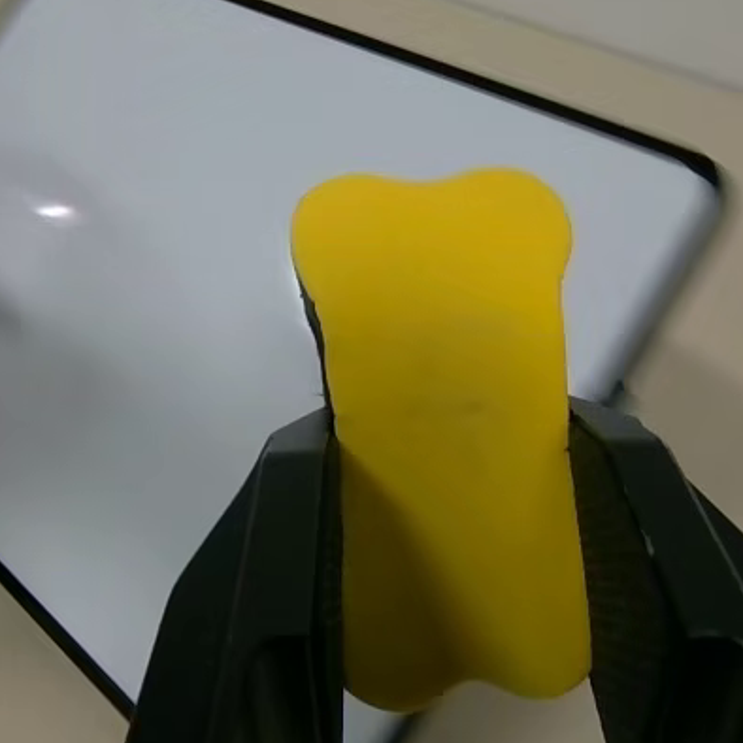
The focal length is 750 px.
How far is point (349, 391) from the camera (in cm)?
9.1
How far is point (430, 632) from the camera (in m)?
0.087
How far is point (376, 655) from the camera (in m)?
0.087
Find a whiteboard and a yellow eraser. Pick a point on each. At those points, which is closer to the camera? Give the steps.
Whiteboard: pixel (83, 374), depth ~ 23.0 cm
Yellow eraser: pixel (430, 280), depth ~ 9.5 cm
Compare the depths: 9.5 < 23.0
Answer: yellow eraser
